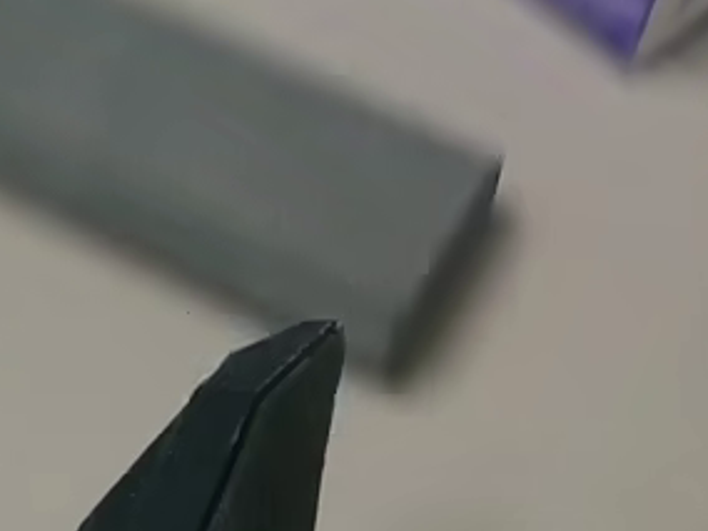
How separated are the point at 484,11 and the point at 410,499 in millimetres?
148

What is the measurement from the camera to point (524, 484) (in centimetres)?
20.8

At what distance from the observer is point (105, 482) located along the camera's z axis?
0.674ft

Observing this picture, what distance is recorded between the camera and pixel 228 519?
0.088 metres

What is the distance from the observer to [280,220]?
0.211m

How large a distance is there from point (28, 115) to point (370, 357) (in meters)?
0.091

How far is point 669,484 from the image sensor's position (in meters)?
0.209

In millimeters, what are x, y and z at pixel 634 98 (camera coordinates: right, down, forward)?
(79, -47, 270)

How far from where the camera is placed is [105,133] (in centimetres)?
22.2

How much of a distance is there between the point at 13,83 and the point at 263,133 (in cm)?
5.6

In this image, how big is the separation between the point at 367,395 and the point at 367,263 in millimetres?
32

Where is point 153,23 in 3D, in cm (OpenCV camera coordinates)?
(-4.6, -5.6, 23.9)

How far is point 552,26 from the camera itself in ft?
0.929

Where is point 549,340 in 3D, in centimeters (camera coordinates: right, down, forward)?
(4.6, 1.8, 22.7)

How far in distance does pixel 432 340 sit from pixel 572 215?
0.052 meters

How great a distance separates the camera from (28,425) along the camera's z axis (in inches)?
8.33

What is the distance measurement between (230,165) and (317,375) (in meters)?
0.109

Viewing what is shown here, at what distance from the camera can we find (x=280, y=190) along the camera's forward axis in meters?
0.215
